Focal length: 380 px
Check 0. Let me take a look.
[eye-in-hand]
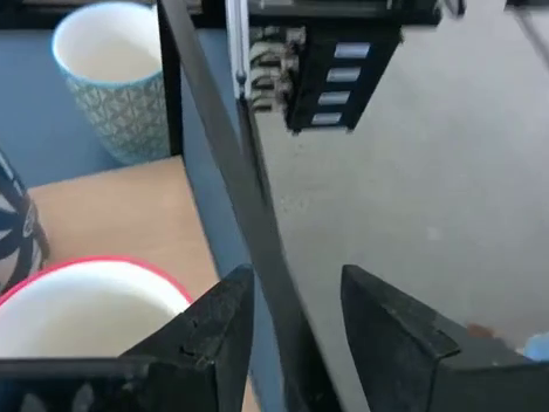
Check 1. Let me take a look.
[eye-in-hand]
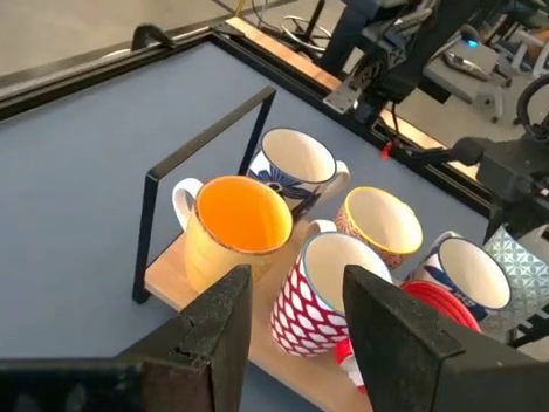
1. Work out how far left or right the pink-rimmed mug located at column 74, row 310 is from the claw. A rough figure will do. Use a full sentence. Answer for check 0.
To be in line with the pink-rimmed mug located at column 74, row 310, the fingertips should slide 8 cm left.
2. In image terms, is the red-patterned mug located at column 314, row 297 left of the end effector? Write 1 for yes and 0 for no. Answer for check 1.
0
